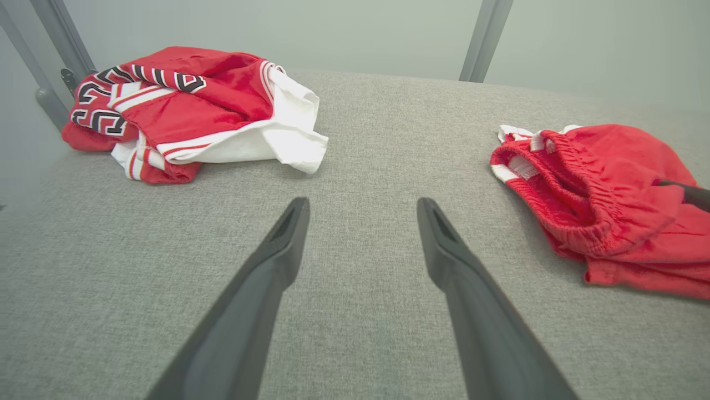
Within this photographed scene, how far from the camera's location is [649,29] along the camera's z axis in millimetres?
631

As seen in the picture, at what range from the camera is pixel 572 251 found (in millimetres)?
183

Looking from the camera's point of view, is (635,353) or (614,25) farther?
(614,25)

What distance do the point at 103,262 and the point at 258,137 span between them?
0.427ft

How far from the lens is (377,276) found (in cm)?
17.0

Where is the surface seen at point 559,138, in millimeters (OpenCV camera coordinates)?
(160, -41, 208)

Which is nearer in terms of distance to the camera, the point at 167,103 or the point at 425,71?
the point at 167,103

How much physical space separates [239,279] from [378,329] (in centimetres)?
10.8

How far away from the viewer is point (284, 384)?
0.133m

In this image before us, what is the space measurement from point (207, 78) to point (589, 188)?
325mm

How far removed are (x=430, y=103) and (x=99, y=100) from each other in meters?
0.333

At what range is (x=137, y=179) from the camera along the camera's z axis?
213 mm

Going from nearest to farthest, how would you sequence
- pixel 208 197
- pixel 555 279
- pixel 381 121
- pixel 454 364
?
1. pixel 454 364
2. pixel 555 279
3. pixel 208 197
4. pixel 381 121

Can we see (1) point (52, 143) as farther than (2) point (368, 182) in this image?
Yes

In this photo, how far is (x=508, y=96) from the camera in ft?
1.219

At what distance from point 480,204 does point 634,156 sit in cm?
13.5

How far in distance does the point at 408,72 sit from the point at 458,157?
0.532m

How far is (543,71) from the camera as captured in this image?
706 millimetres

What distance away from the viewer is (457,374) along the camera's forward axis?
0.458ft

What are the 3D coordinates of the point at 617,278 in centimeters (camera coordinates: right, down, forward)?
(16.8, 5.5, 16.6)

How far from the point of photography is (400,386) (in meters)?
0.135

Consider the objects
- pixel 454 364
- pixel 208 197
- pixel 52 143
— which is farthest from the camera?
pixel 52 143

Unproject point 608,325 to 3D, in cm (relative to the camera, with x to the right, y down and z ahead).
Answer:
(15.5, 8.2, 15.7)
